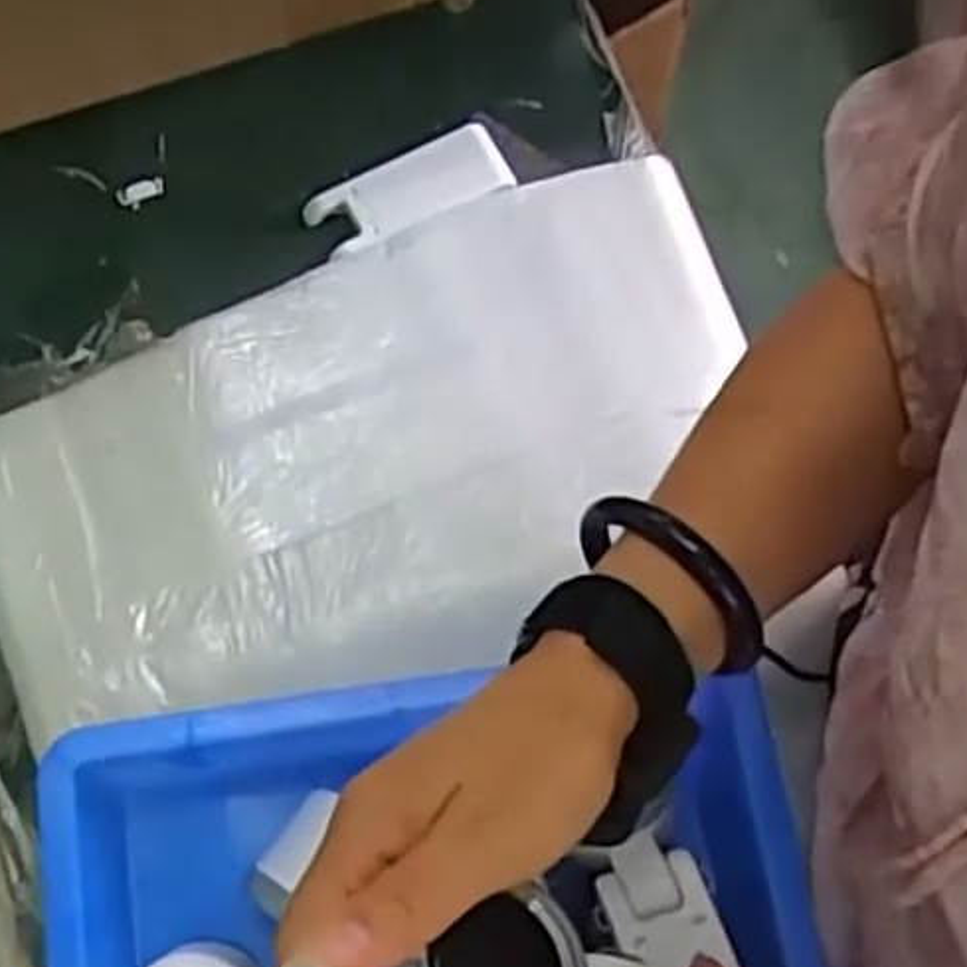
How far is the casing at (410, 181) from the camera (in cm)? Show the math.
Edges: (310, 226), (498, 145)
Physical size ≈ 10.5 cm
Size in the image = √((498 − 310)² + (226 − 145)²) = 205 px
Focal length ≈ 1240 px
Depth = focal length × physical size ÷ size in the image = 1240 × 10.5 ÷ 205 = 63.5 cm
